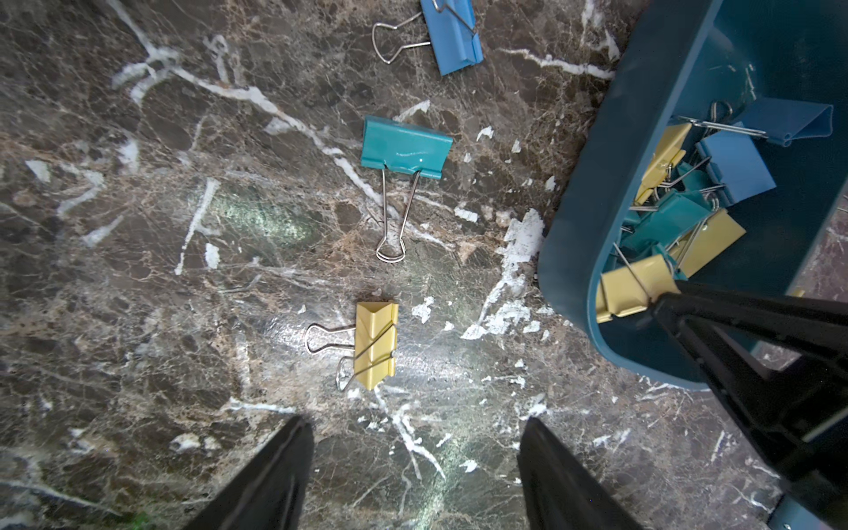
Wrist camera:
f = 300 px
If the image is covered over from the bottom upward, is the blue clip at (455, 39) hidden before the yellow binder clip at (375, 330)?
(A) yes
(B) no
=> B
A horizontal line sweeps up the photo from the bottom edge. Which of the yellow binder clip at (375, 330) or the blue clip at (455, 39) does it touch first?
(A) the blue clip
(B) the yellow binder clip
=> B
